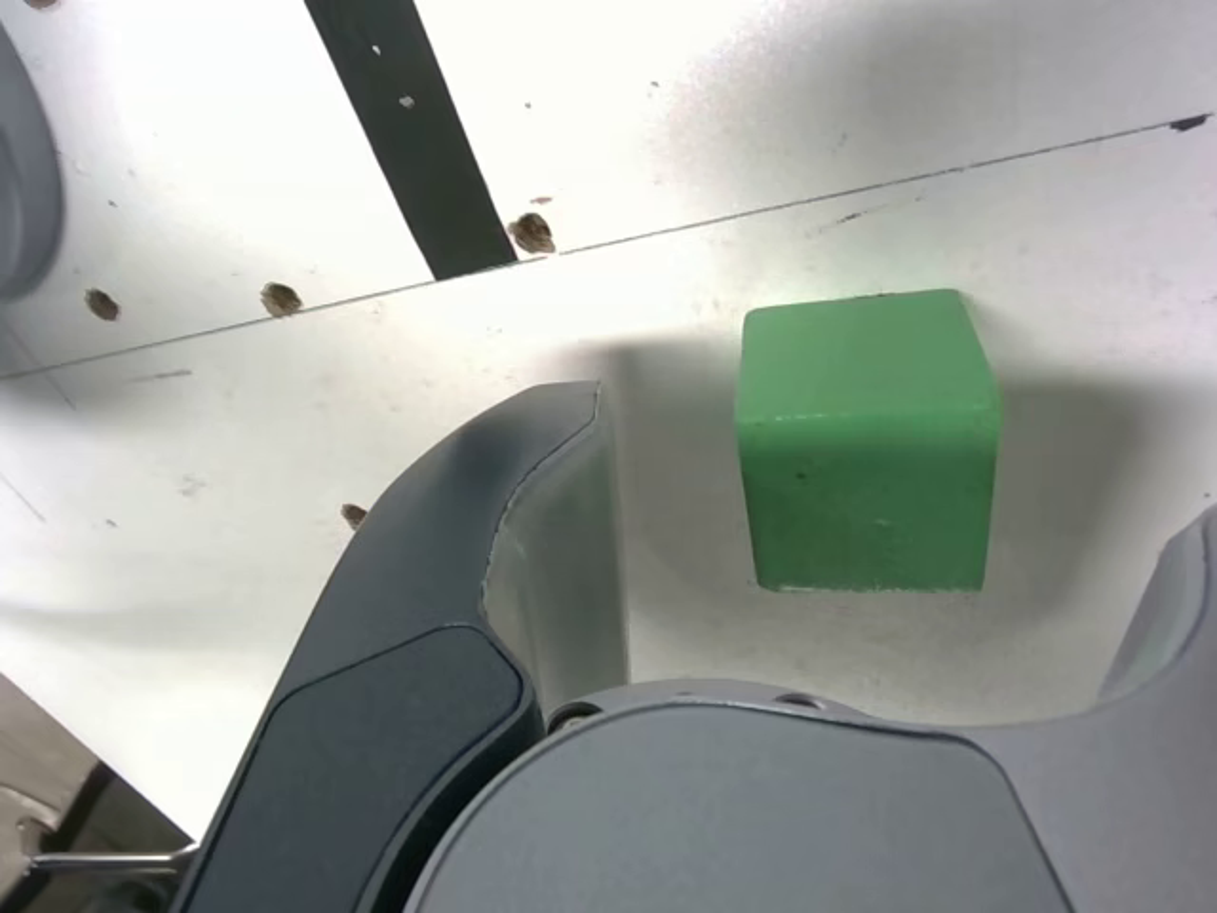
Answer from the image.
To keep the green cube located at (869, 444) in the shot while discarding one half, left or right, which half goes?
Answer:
left
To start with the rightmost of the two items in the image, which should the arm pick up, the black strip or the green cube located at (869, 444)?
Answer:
the green cube
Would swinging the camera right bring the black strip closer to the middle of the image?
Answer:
no
